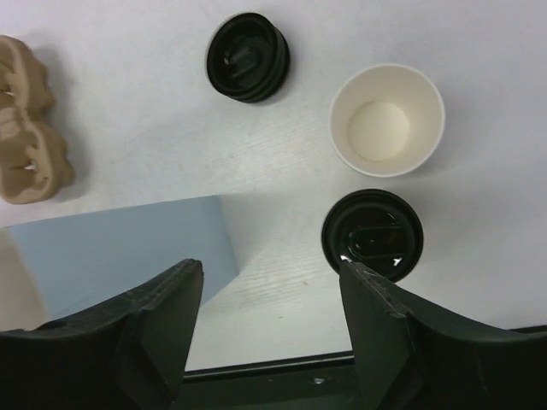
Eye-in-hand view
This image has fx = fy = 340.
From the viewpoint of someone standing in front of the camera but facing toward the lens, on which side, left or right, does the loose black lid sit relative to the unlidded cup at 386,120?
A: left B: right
B
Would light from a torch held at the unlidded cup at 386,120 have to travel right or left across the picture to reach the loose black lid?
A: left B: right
A
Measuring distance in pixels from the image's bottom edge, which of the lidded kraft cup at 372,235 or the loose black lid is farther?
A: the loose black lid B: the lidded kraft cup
A
